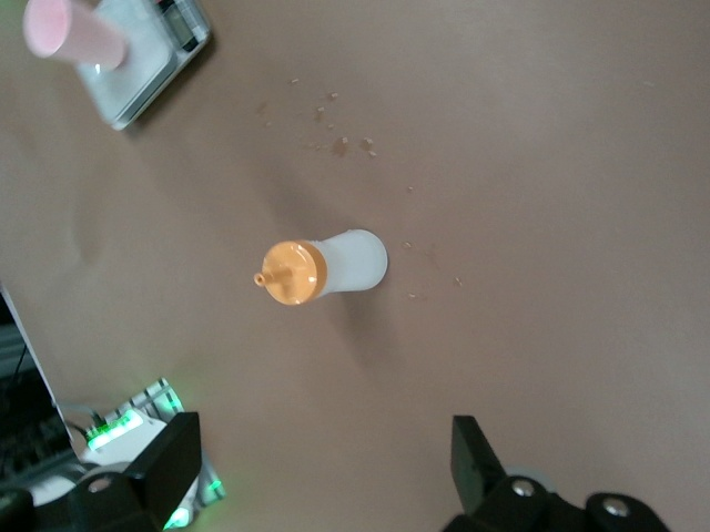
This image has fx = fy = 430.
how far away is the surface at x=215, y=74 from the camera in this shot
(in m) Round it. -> 0.56 meters
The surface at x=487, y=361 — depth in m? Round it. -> 0.46 meters
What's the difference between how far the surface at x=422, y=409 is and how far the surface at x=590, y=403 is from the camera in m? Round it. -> 0.07 meters
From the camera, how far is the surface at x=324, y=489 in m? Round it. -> 0.55 meters
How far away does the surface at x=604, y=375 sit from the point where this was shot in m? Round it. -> 0.42 meters
